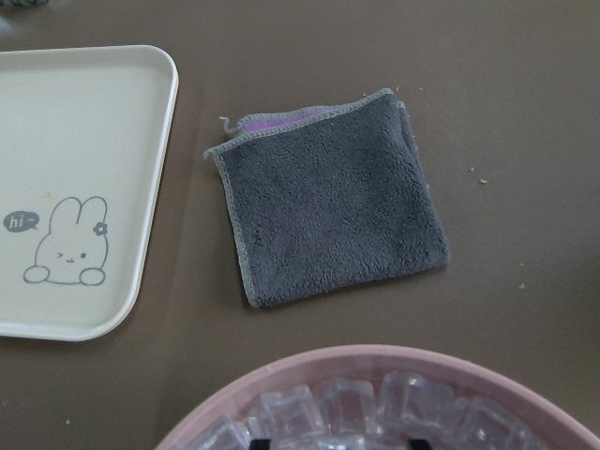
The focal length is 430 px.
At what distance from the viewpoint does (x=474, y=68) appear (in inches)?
11.76

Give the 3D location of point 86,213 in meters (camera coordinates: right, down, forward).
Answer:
(-0.150, -0.007, 0.303)

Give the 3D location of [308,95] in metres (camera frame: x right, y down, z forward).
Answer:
(0.006, -0.092, 0.311)

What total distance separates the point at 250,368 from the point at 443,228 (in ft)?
0.47

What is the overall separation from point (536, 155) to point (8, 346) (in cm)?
35.9

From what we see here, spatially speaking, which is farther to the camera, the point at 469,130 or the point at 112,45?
the point at 112,45

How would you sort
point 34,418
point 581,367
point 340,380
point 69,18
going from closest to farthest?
point 340,380
point 581,367
point 34,418
point 69,18

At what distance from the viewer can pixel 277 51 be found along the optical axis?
328mm

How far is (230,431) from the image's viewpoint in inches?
6.70

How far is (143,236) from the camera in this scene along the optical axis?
282mm

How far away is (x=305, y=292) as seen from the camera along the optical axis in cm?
25.4

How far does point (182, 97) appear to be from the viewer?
32.6cm

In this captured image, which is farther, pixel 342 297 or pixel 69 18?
pixel 69 18

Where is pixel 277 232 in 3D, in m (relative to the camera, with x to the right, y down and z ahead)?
(-0.015, 0.006, 0.270)

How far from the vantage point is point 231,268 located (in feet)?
0.91

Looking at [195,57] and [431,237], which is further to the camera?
[195,57]

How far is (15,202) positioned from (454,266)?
307mm

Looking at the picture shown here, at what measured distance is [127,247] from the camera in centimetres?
28.9

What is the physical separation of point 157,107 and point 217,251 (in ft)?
0.41

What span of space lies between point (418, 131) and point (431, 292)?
0.353 ft

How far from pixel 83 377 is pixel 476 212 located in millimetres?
261

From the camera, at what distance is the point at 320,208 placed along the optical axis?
27.1cm

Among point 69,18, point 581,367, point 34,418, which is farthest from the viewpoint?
point 69,18
